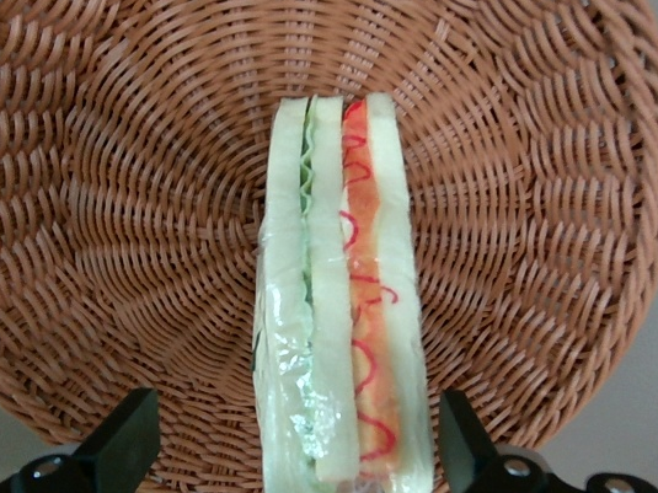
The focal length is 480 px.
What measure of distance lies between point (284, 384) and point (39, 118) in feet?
0.523

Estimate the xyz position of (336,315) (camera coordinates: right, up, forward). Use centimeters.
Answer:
(0.2, -2.1, 14.4)

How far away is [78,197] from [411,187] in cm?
15.4

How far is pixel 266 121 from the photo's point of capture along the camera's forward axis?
0.209 m

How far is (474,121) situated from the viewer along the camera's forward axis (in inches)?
8.10

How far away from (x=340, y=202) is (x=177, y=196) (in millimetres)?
90

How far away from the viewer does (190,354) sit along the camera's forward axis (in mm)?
245

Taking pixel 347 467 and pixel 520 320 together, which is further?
pixel 520 320

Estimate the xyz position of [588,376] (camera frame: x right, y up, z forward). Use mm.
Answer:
(109, -55, 197)

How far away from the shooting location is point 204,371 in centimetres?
24.8

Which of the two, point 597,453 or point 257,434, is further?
point 597,453

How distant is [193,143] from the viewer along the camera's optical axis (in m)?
0.210

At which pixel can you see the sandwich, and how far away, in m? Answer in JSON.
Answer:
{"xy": [341, 314], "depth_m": 0.144}

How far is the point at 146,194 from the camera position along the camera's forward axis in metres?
0.217

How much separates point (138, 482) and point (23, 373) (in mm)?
110

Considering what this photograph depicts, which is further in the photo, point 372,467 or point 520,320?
point 520,320

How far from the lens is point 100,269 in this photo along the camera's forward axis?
0.232 m

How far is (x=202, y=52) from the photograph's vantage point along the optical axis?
0.652 feet
